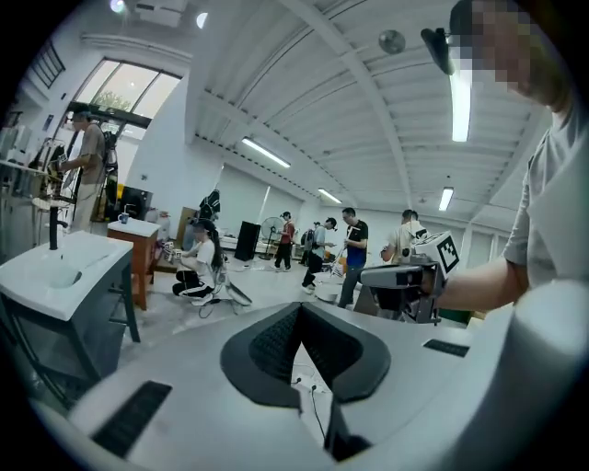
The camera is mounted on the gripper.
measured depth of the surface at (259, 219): 472.8 cm
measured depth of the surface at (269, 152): 259.3 cm
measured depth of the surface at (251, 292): 210.3 cm
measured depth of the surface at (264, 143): 286.6 cm
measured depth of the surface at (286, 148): 275.3 cm
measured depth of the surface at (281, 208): 509.3 cm
